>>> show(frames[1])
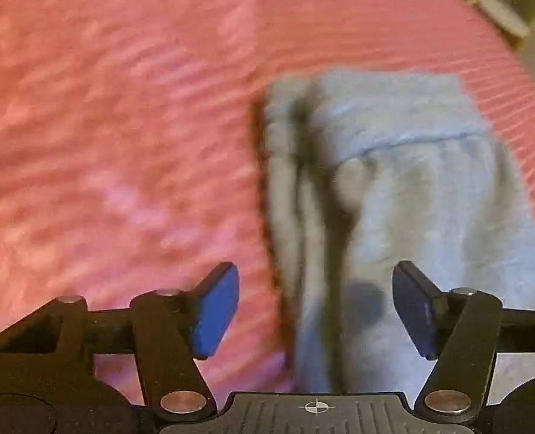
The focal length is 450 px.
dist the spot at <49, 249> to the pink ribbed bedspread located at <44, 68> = 102 millimeters
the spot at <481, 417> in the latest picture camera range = 61 millimeters
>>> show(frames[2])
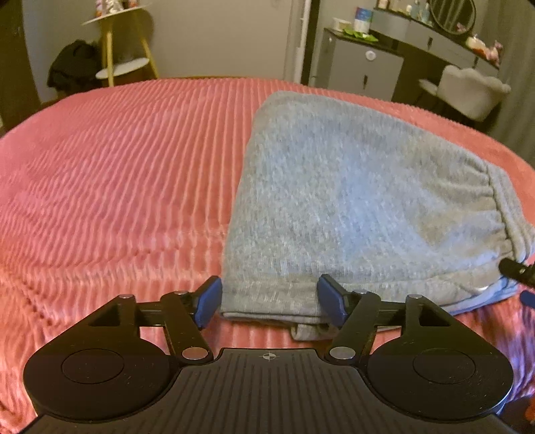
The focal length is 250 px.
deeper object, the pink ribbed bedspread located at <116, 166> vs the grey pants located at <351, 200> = The pink ribbed bedspread
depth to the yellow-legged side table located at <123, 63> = 1213 millimeters
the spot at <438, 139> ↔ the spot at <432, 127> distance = 233 millimeters
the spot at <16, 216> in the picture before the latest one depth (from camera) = 172 millimeters
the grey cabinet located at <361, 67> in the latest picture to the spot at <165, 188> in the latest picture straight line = 1304 millimeters
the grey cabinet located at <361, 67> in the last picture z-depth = 1084 millimeters
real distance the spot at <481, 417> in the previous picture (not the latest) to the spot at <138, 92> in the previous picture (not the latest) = 223 millimeters
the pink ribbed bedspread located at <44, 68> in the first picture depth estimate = 211 millimeters
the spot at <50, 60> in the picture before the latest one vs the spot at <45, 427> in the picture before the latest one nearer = The spot at <45, 427> in the picture before the latest one
